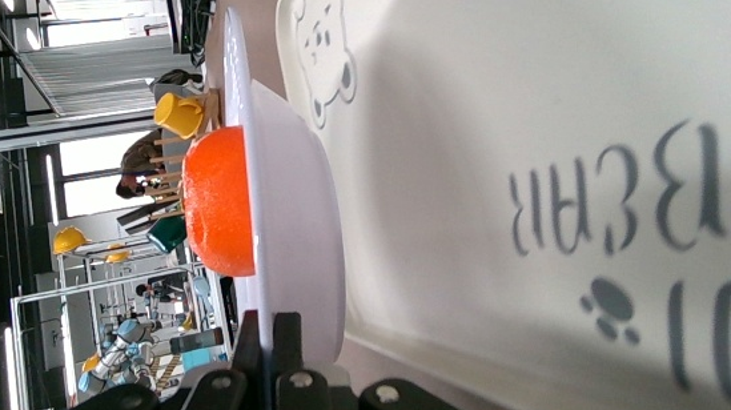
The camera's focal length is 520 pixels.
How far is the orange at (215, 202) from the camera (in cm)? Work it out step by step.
Physical size ≈ 5.8 cm
Edges: (210, 134), (222, 273)
Size in pixels = sqrt((222 - 210)^2 + (273 - 134)^2) = 140 px
Distance from the camera = focal length * physical size / size in pixels = 520 * 5.8 / 140 = 21.5 cm
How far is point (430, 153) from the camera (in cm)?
24.0
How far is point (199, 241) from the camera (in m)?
0.210
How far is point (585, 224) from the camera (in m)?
0.157
